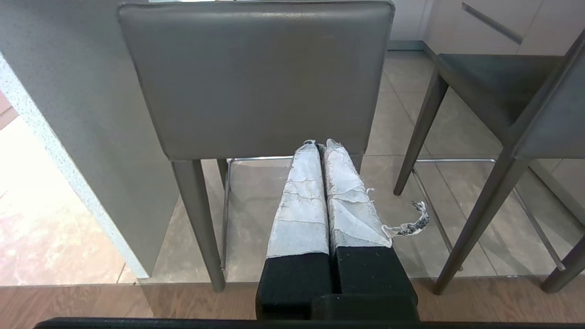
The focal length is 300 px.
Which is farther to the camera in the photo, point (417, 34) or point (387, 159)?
point (417, 34)

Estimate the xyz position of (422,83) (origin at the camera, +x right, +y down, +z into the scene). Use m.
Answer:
(0.858, -0.540, 1.939)

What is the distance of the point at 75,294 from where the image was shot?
2.987 ft

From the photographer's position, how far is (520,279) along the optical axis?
959mm

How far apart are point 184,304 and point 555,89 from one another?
3.370ft

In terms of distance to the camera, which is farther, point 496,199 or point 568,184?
point 568,184

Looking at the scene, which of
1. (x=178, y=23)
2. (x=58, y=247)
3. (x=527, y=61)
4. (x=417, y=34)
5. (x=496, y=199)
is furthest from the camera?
(x=417, y=34)

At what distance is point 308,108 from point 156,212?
2.451 ft

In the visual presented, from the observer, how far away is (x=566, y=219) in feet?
3.733

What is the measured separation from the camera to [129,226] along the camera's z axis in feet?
2.740

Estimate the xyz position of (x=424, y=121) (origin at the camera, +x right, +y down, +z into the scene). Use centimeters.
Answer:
(44.0, -14.9, 98.4)

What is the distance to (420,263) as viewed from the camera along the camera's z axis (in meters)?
1.004

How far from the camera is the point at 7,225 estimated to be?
1.100 metres

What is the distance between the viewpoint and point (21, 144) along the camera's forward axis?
4.777ft

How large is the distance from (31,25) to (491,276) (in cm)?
135.0

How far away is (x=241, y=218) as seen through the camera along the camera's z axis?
1.139 m

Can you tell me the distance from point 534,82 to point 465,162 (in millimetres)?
734

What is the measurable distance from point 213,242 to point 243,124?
378mm

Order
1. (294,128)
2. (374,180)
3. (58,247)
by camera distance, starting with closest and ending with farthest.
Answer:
(294,128) → (58,247) → (374,180)

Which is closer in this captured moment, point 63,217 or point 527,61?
point 527,61

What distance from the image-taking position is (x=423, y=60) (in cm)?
218.3

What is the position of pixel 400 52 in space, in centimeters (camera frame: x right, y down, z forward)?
(83.5, -88.1, 228.7)

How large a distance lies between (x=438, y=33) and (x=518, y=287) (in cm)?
172.1
